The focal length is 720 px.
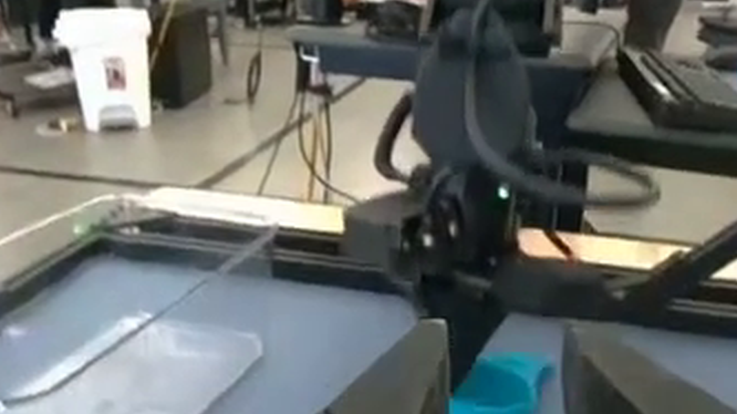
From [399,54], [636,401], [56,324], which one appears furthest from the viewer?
[399,54]

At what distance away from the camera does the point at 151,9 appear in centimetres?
447.9

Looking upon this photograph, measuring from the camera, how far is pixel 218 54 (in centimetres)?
516.3

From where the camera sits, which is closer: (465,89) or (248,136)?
(465,89)

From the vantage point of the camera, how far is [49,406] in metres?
0.341

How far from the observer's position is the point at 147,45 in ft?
12.918

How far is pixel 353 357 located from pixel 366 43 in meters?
0.597

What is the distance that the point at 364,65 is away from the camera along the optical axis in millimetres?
1038

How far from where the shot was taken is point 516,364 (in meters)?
0.477

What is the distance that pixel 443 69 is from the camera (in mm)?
367

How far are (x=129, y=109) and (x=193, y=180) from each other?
944mm

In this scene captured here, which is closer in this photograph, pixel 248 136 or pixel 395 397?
pixel 395 397

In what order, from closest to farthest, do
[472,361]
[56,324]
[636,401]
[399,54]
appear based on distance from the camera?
[636,401] < [472,361] < [56,324] < [399,54]

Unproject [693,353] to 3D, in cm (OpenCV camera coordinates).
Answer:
(25.2, 11.3, 52.9)

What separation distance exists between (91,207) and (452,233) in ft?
1.486

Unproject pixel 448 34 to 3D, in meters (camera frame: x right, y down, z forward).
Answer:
(0.041, -0.086, 0.358)

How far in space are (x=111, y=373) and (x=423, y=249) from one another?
17.7 centimetres

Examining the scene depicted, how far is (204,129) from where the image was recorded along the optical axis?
155.21 inches

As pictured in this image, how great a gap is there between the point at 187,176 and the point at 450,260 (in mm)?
3034

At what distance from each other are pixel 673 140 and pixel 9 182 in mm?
3032

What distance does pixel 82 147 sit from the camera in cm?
365.1

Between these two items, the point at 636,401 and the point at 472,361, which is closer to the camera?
the point at 636,401

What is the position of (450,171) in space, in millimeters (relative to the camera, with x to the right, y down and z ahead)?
(45, -19, 383)
